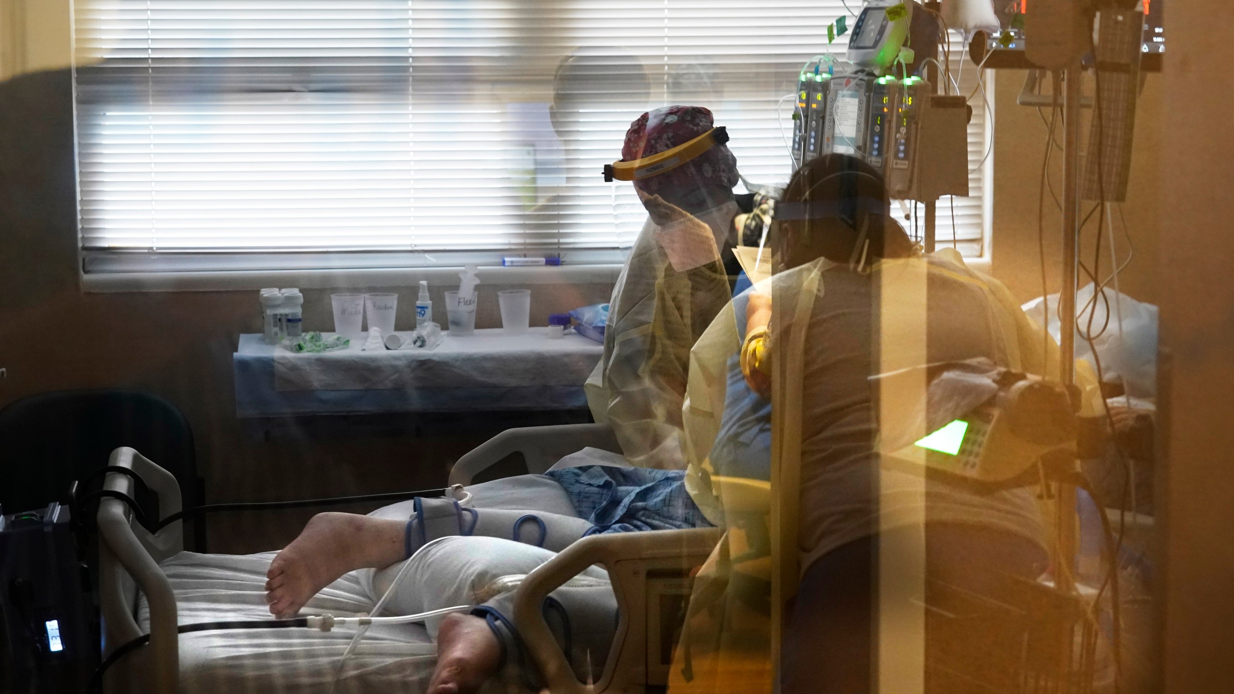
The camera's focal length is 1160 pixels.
depth from camera for the yellow headband of face shield at (665, 158)
Answer in feet. Roughly is fine. Say it as you would aloud. seven feet
distance camera pixel (459, 212)
Answer in feet. Roughly is fine. Say it as you would aloud. seven feet
What's the camera's distance to the infusion pump at (886, 130)? Answer in feet. Roughly is fine. Say it as you would aloud. six feet
Estimate the camera's range to pixel (363, 219). Answer in feet. Roughly is fine. Say it as you would aloud. seven feet
Looking at this photo, what's the depth of pixel (515, 531)? Answer in feet. Roughly is fine. Say it as you would aloud. seven feet
What is the depth value of pixel (140, 359)? Answer in feet. Roughly is fine. Say it as you would aloud. nine feet
From pixel (515, 531), how far is the infusion pump at (886, 130)? Answer in feet. Roughly is fine. Say it as you would aloud. three feet
